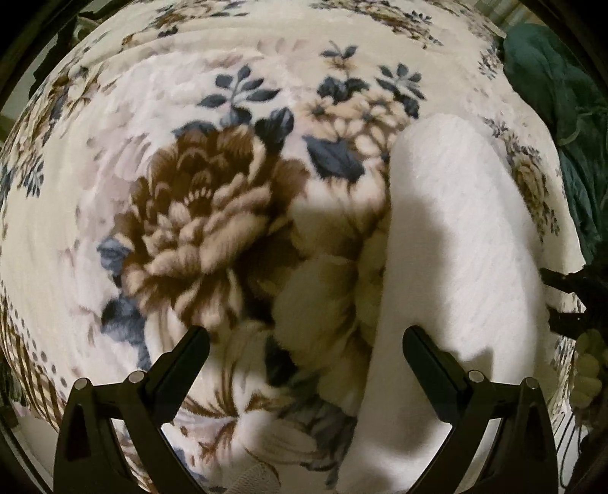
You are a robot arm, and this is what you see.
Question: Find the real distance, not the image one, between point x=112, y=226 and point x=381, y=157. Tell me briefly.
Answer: It comes to 21.4 cm.

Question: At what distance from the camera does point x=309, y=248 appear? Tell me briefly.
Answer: 14.9 cm or so.

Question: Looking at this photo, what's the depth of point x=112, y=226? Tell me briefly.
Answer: About 12.9 cm from the camera.

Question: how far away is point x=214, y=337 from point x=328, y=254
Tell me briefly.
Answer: Just about 9.1 cm.

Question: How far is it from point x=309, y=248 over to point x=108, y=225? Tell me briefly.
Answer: Somewhere around 15.2 cm.

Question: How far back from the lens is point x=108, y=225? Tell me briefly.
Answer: I'd say 12.8 cm.

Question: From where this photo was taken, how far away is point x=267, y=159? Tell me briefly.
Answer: Looks like 15.0 cm.

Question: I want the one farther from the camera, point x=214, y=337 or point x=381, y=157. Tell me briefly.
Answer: Point x=381, y=157 sits farther back.

